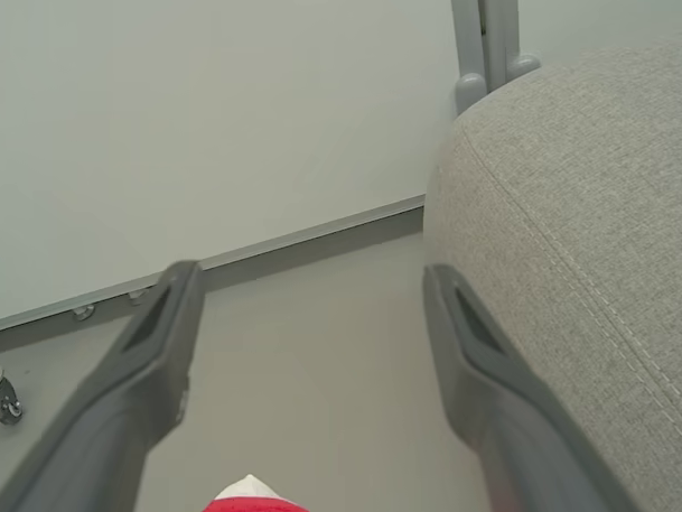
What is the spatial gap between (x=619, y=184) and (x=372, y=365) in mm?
398

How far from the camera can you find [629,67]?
36.8 cm

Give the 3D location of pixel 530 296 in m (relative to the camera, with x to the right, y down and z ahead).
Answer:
(0.102, 0.022, 0.308)

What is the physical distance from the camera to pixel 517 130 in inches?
14.87

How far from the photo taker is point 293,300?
766mm

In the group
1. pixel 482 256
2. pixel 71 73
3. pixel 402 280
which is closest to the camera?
pixel 482 256

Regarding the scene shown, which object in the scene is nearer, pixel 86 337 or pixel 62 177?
pixel 62 177

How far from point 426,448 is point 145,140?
1.582 feet

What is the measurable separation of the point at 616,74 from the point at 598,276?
169 millimetres

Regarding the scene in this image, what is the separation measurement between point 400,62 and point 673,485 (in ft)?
1.812

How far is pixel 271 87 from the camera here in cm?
65.4

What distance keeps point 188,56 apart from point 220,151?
126 mm

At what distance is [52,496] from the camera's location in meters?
0.063

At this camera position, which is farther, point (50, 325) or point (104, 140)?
point (50, 325)

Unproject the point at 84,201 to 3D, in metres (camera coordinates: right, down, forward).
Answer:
(-0.342, -0.073, 0.699)

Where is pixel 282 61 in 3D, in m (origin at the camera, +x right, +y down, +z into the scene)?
(-0.069, -0.232, 0.638)

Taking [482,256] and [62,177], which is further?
[62,177]

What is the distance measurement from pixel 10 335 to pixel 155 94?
1.585 feet

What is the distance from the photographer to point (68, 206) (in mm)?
699

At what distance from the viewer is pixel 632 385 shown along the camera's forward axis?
24.1 centimetres

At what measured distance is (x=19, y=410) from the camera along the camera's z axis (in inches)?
28.17

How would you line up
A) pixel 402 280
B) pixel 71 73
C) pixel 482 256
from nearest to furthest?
pixel 482 256 → pixel 71 73 → pixel 402 280

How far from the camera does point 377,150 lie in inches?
28.52
